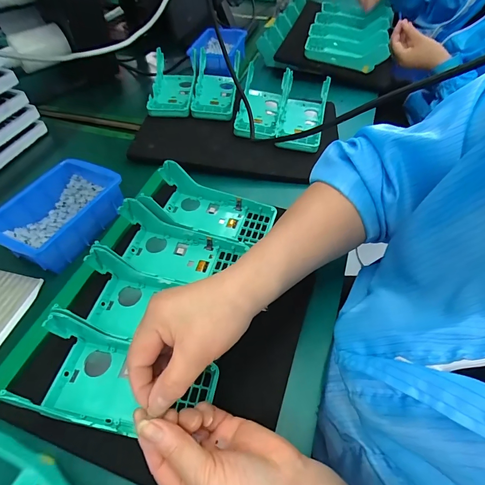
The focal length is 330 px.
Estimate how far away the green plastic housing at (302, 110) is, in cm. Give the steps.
Endpoints: (327, 76), (314, 153)
Actual span ~ 13.7 cm
Span in the image = sqrt((327 - 314)**2 + (153 - 76)**2) = 78 px
Depth = focal length * actual span / span in the image = 330 * 13.7 / 78 = 58.0 cm
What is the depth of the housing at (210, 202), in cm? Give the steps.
Endpoints: (158, 171), (273, 224)
Actual span ~ 16.7 cm
Span in the image = sqrt((273 - 158)**2 + (224 - 171)**2) = 127 px
Depth = focal length * actual span / span in the image = 330 * 16.7 / 127 = 43.4 cm
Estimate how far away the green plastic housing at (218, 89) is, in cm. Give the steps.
Endpoints: (203, 48), (194, 117)
Actual span ~ 13.2 cm
Span in the image = sqrt((203 - 194)**2 + (117 - 48)**2) = 70 px
Depth = focal length * actual span / span in the image = 330 * 13.2 / 70 = 62.2 cm
